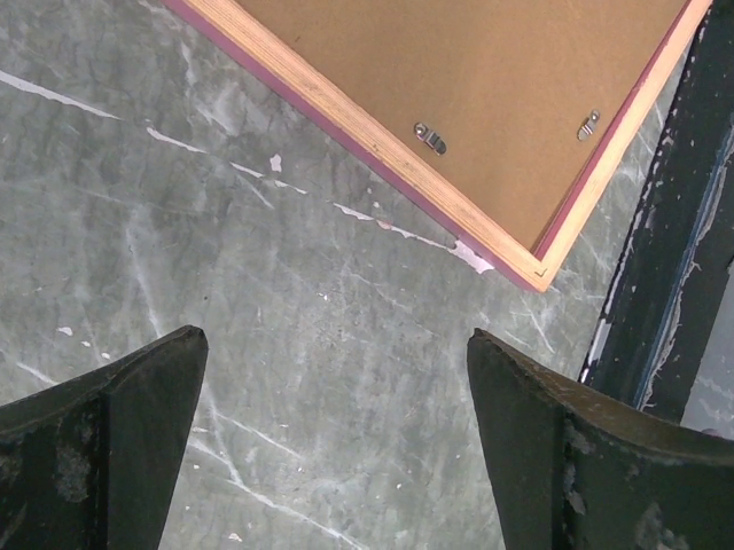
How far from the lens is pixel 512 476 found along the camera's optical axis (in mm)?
107

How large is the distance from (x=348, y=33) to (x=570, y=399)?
22.0cm

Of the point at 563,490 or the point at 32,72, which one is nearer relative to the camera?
the point at 563,490

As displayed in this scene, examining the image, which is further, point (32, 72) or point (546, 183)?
point (546, 183)

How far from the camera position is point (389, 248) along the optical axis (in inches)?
11.28

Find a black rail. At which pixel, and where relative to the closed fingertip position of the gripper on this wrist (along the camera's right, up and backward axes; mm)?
[672, 229], offset (240, 53, -227)

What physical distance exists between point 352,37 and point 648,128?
234 mm

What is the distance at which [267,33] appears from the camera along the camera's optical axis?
0.23 metres

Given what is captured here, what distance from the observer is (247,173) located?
9.84 inches

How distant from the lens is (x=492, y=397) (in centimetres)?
12.3

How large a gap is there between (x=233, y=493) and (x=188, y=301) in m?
0.11

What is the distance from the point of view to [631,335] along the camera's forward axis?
1.223ft

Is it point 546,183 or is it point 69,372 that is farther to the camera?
point 546,183

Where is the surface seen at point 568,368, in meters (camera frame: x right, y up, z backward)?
(0.143, -0.067, -0.355)

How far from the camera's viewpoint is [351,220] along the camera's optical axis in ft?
0.90

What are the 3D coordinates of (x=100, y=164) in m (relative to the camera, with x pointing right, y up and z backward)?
(-0.122, 0.051, -0.223)

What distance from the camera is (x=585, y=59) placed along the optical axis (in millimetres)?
308

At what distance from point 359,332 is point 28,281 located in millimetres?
166
